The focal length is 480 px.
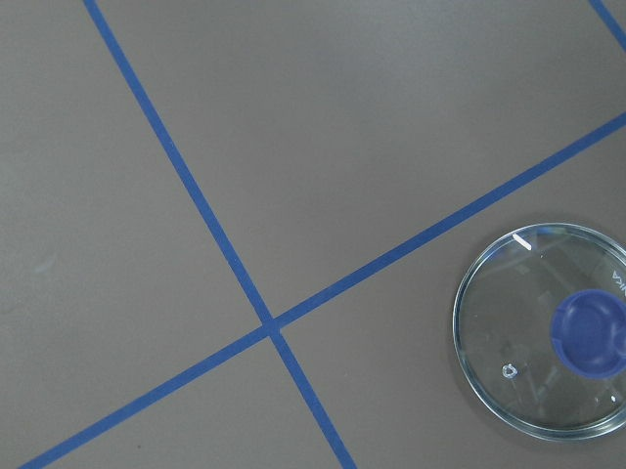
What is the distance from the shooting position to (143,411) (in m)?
0.383

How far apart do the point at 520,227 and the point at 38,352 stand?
411 mm

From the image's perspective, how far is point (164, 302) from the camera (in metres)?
0.384

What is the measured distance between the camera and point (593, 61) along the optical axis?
1.362 ft

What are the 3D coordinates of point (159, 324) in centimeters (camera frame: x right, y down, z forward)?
(-15.5, 7.2, 38.2)

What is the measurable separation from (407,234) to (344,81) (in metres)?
0.145

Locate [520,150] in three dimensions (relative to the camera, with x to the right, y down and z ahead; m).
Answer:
(0.142, -0.071, 0.402)

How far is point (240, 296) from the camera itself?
39.1cm

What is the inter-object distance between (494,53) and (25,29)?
0.424m

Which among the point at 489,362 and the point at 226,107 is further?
the point at 226,107

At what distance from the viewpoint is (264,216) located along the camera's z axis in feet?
1.296

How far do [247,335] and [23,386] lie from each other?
0.189 meters

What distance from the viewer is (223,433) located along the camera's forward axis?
380 mm

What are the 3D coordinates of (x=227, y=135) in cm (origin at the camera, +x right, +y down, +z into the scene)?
(-10.7, -8.5, 40.8)

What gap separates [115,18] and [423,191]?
1.050ft

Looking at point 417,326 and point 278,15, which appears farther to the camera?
point 278,15

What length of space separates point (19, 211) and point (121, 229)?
98mm

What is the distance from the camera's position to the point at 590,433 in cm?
37.7

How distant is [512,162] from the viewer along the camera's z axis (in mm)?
400

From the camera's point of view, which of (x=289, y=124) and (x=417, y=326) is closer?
(x=417, y=326)

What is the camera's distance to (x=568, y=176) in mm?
400
